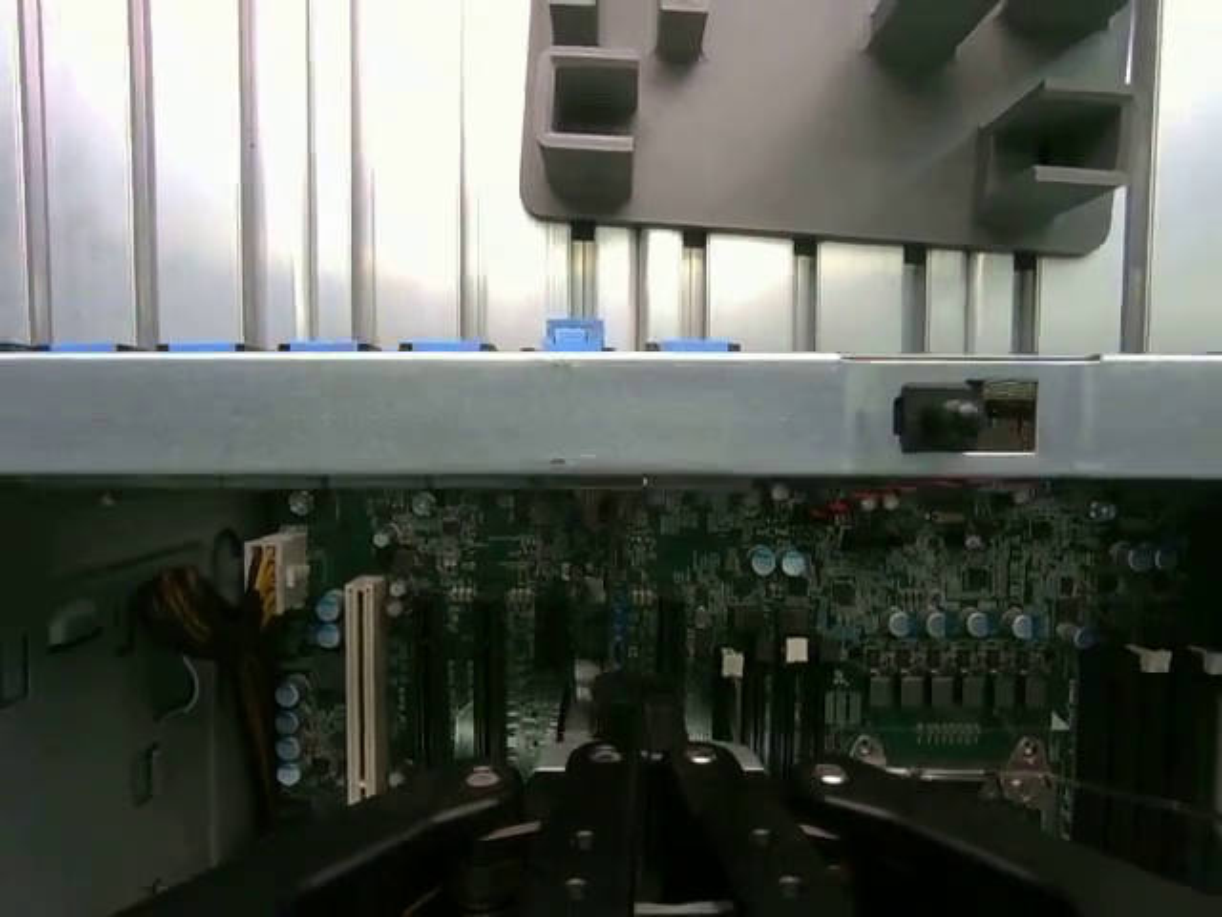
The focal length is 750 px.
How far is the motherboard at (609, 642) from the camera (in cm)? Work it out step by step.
True size ≈ 29.4 cm
Edges: (276, 652), (1143, 628)
Apparent size = √((1143 - 276)² + (652 - 628)²) = 867 px
Distance from the camera = focal length · true size / apparent size = 750 · 29.4 / 867 = 25.4 cm
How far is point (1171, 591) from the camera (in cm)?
25.2
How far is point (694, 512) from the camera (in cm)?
25.3
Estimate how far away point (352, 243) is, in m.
0.267
